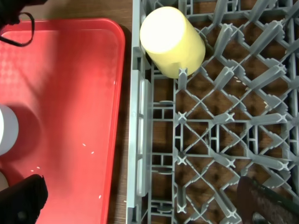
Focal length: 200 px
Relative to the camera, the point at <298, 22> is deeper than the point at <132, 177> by 69 millimeters.
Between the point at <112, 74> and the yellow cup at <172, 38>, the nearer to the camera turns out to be the yellow cup at <172, 38>.
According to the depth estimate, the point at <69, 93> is 363 millimeters from the camera.
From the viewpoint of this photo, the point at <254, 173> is 296 millimeters away.
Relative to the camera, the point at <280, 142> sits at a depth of 276 millimeters.
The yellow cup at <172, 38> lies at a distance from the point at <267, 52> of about 171 millimeters.
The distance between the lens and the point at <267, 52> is 311 millimeters.
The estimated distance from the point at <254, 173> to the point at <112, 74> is 270 millimeters.
